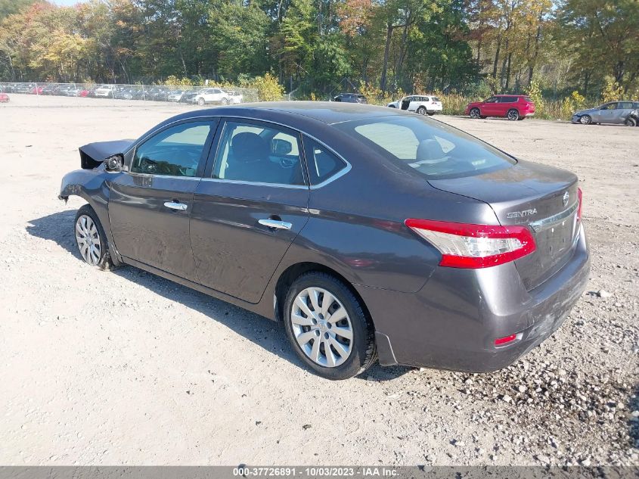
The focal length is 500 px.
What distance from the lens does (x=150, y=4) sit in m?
70.9

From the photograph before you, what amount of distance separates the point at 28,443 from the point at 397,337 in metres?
2.12

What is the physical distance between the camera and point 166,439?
9.00ft

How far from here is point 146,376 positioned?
3324 mm

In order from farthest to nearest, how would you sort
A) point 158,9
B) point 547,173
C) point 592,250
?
point 158,9 > point 592,250 > point 547,173

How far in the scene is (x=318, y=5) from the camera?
56.3 m

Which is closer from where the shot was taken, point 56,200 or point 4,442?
point 4,442

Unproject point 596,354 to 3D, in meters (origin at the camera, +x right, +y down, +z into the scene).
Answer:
(1.92, 0.80, 3.45)

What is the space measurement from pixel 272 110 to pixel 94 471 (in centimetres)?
255

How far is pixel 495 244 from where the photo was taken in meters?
2.54

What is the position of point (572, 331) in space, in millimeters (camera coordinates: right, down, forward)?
(1928, 697, 3771)

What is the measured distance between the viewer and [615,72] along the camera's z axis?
4300cm

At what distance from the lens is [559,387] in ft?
10.2

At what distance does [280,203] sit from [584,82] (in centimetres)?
5301

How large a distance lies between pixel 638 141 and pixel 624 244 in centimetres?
1520

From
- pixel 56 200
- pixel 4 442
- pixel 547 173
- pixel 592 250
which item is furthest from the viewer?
pixel 56 200

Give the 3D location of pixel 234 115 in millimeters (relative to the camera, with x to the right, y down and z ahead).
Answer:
(-656, -952, 3803)

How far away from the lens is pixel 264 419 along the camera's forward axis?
290 centimetres

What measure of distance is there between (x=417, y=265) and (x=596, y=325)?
6.88 ft

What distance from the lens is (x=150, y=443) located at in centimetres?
271

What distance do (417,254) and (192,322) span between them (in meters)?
2.20

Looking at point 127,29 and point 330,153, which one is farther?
point 127,29

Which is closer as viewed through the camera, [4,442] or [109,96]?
[4,442]
